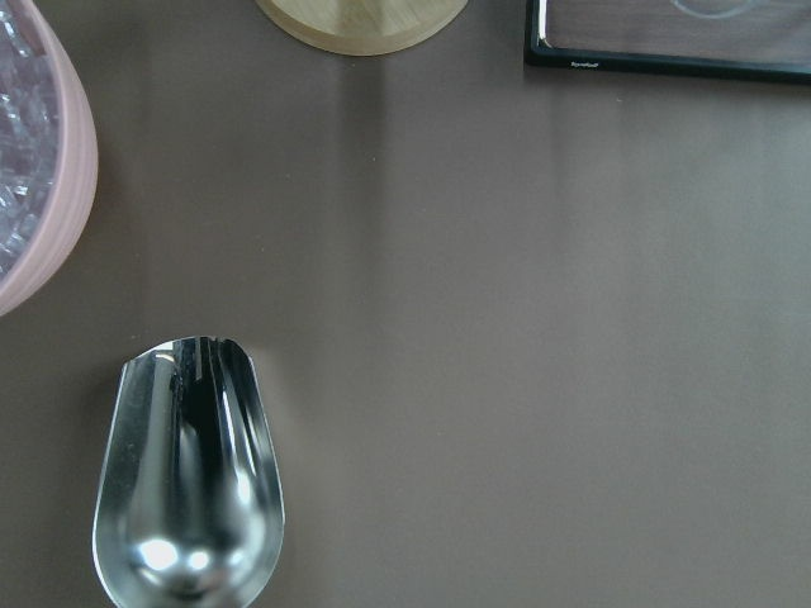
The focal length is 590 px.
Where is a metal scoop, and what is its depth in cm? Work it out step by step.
Pixel: (190, 481)
Edge pixels: (100, 472), (278, 472)
Size in pixels = 278 − 100 = 178 px
Actual size ≈ 9.0 cm
Depth = focal length × actual size / size in pixels = 590 × 9.0 / 178 = 29.8 cm
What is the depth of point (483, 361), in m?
0.341
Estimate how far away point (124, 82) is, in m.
0.336
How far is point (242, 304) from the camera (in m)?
0.337
